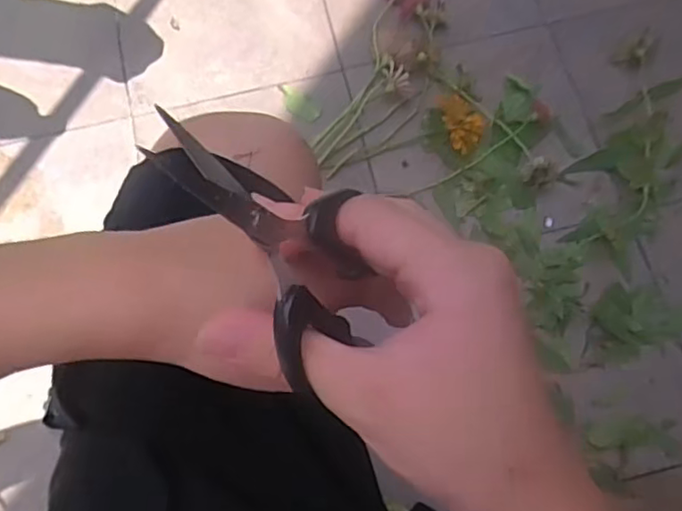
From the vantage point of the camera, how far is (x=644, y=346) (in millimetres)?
761

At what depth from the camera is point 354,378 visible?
0.647 feet

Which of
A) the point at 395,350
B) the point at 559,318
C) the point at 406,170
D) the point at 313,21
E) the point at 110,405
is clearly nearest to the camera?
the point at 395,350

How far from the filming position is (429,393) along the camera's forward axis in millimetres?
190

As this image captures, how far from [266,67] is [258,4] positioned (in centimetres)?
11.5

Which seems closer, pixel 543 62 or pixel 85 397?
pixel 85 397

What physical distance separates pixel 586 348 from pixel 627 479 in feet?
0.510

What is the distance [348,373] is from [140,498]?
178 mm

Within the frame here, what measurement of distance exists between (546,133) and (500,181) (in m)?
0.108

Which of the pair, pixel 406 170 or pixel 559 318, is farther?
pixel 406 170

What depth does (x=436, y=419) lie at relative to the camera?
187mm

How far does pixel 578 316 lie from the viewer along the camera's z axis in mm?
777

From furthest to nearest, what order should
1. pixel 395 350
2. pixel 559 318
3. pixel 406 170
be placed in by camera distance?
1. pixel 406 170
2. pixel 559 318
3. pixel 395 350

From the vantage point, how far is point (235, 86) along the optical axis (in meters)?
0.906

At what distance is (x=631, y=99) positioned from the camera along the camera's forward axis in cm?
87.9

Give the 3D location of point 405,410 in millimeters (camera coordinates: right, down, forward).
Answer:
(20, 48, 191)

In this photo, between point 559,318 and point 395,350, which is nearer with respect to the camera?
point 395,350

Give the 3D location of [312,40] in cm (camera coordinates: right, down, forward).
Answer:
(-4.3, -32.5, 93.5)

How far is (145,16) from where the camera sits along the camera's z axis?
3.116ft

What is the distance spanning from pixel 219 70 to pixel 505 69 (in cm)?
43.1

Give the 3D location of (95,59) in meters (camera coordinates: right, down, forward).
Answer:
(-0.370, -0.295, 0.929)

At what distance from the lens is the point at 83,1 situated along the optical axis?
3.168ft

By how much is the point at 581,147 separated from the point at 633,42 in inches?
7.30
